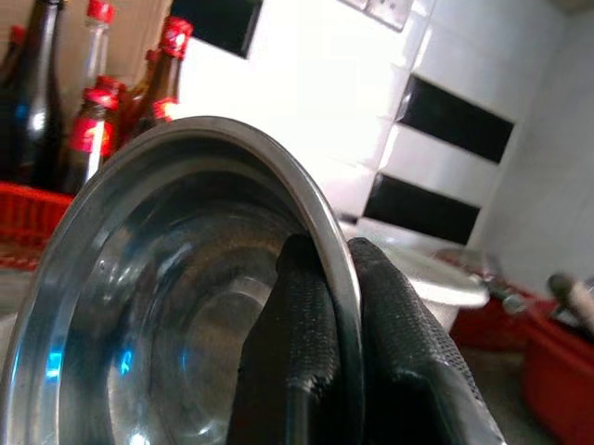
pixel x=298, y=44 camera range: 65 centimetres
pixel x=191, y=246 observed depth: 15 centimetres
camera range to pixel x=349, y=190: 75 centimetres
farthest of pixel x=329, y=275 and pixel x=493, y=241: Pixel x=493, y=241
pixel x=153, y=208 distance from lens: 14 centimetres
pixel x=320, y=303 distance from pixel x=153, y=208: 10 centimetres
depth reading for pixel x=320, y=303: 6 centimetres
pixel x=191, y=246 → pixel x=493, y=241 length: 84 centimetres
